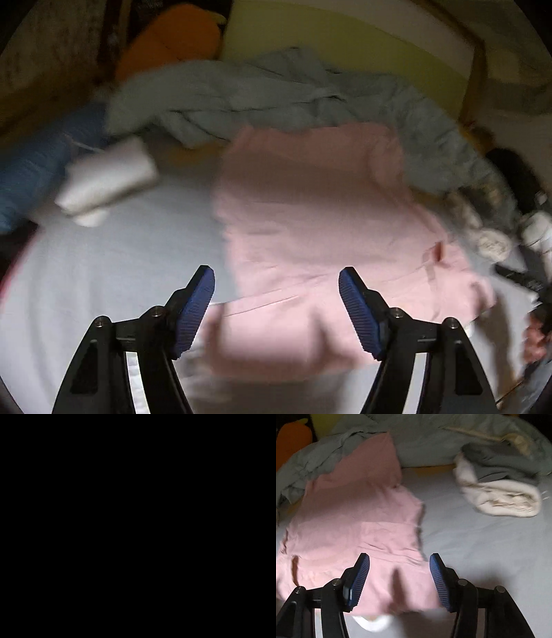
How much extra distance from the camera does the crumpled grey-blue duvet located at (x=443, y=432) have compared with the pale grey bed sheet located at (x=488, y=548)?
(1) 0.18 m
(2) 0.09 m

(1)

Give me the range from the camera to the surface at (x=475, y=434).
(1) 0.50 m
(2) 0.35 m
(3) 0.73 m

(2)

Which object, the surface at (x=454, y=476) or the surface at (x=344, y=587), has more distance to the camera?
(1) the surface at (x=344, y=587)
(2) the surface at (x=454, y=476)

(2)

Measured from the camera, is the surface at (x=364, y=468) farther than the surface at (x=300, y=534)?
(1) Yes
(2) No

(1)

Is the surface at (x=414, y=505) out past 0.41 m from the camera?
(1) Yes
(2) No

(2)

Based on this photo, what's the distance between the pale grey bed sheet located at (x=488, y=548) and the surface at (x=364, y=468)?
(1) 0.15 m
(2) 0.21 m
(3) 0.29 m
(4) 0.41 m

(4)

